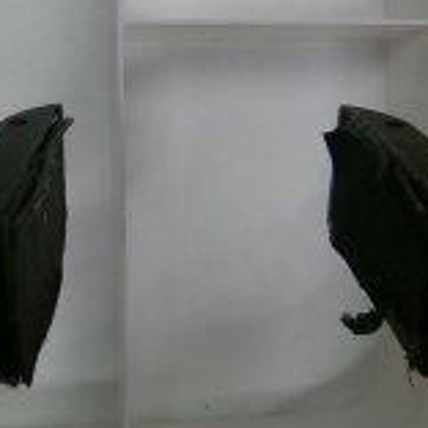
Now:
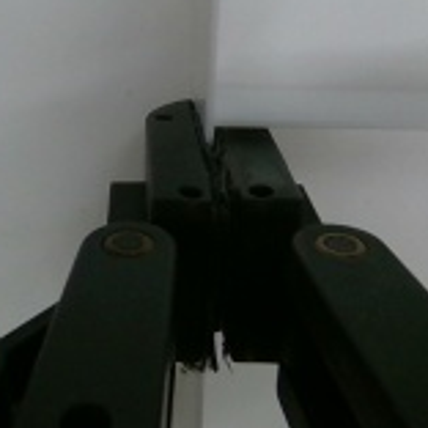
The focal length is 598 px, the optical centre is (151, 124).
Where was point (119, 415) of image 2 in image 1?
on the gripper
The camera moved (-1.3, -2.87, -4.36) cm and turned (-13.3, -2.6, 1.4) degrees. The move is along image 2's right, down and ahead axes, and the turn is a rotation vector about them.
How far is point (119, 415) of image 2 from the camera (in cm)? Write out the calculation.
Match in image 1: it moves with the camera, so can't triangulate
Depth by eye ≈ 4.9 cm
